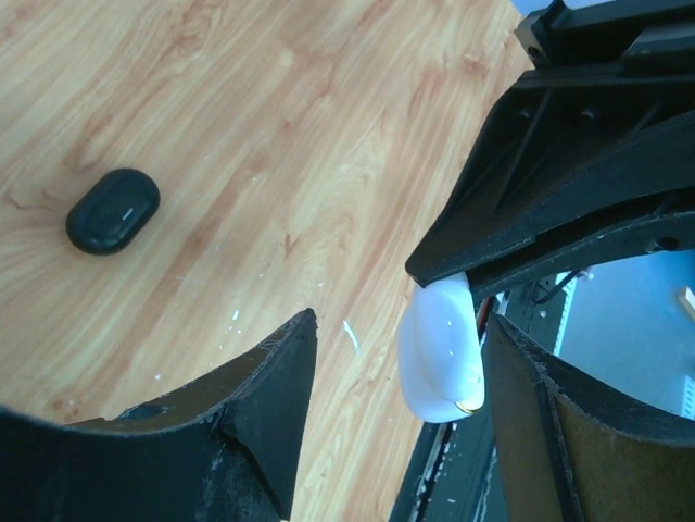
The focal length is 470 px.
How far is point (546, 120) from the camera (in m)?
0.16
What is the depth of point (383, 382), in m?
0.44
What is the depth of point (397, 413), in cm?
44.6
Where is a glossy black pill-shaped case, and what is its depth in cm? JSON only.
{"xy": [119, 203], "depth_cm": 31.4}
